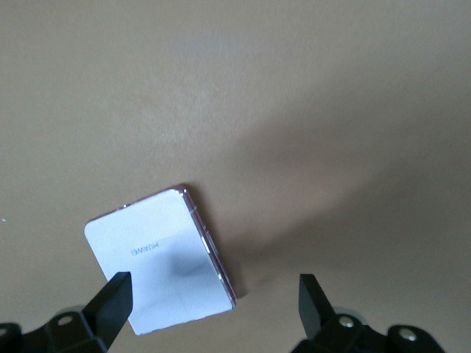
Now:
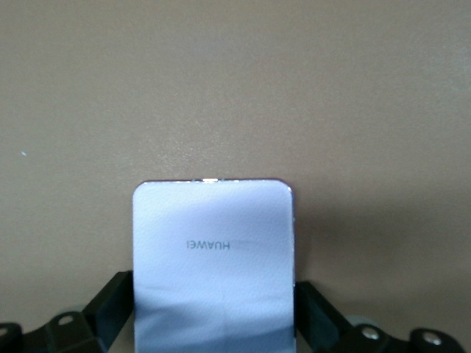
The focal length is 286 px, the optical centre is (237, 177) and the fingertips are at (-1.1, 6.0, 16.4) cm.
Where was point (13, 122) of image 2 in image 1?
out of view
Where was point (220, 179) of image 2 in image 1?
[134, 202]
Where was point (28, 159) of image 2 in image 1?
[9, 222]
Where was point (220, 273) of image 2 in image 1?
[160, 264]
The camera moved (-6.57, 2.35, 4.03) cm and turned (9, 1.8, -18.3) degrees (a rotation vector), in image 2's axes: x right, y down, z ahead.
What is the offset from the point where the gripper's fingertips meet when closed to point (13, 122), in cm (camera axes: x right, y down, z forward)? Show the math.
Match in image 1: out of view, so can't triangulate
Depth ≈ 16.1 cm
Right of the camera ≈ -12.8 cm
Down from the camera ≈ -3.2 cm
From the fingertips = (right, down, depth) - fingertips = (-12.8, -3.2, 16.1) - (-1.1, 6.0, 16.4) = (-11.7, -9.2, -0.3) cm
Would the fingertips close on that exact spot? no
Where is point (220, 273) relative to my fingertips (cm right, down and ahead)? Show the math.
Match in image 1: (160, 264)
Lens distortion: small
With the camera's turn undone = (160, 264) rotated by (-9, -1.8, 18.3) degrees = (113, 284)
Disparity in x = 113 - 220 = -107 px
Pixels from centre = 113 - 237 = -124 px
Depth = (focal length · move right - pixels from centre · move ahead) / disparity = (286 · (-6.57) - (-124) · 4.03) / (-107) = (-1879.02 - (-499.72)) / (-107) = -1379.3 / (-107) = 12.9 cm
Right of the camera = (x - centre x) · depth / focal length = (220 - 237) · 12.9 / 286 = -0.8 cm
Down from the camera = (y - centre y) · depth / focal length = (273 - 177) · 12.9 / 286 = 4.3 cm
From the fingertips = (right, down, depth) - fingertips = (-0.8, 4.3, 12.9) - (-1.1, 6.0, 16.4) = (0.3, -1.7, -3.5) cm
Would the fingertips close on that exact spot? no
